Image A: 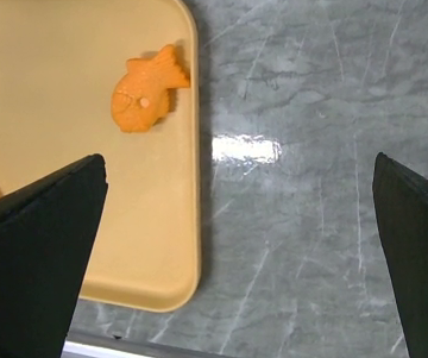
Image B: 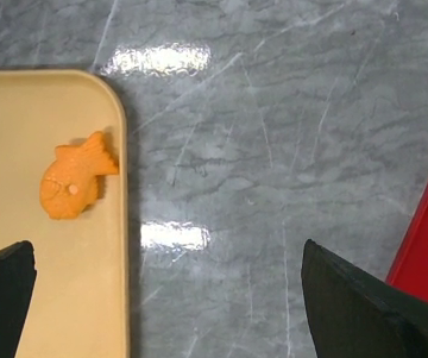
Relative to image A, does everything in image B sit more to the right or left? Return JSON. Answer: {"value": "left"}
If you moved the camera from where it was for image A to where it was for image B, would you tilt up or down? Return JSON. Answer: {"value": "up"}
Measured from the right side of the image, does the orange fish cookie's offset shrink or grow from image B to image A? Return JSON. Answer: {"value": "shrink"}
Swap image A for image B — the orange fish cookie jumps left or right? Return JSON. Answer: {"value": "left"}
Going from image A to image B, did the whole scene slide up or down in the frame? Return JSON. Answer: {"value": "down"}
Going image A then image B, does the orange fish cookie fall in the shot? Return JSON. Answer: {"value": "yes"}
